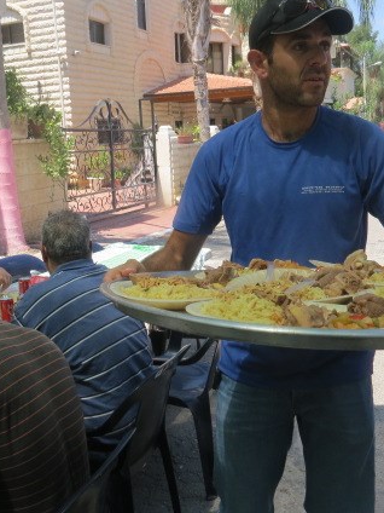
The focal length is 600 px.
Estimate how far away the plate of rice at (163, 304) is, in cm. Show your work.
Edge pixels: (109, 284), (204, 300)
True size ≈ 27.1 cm
Size in the image = √((204 - 109)² + (300 - 284)²) = 96 px
Depth = focal length × true size / size in the image = 600 × 27.1 / 96 = 169.4 cm
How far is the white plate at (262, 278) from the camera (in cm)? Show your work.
Edge pixels: (226, 285), (313, 270)
True size ≈ 25.8 cm
Size in the image = √((313 - 226)² + (285 - 270)²) = 88 px
Depth = focal length × true size / size in the image = 600 × 25.8 / 88 = 175.9 cm
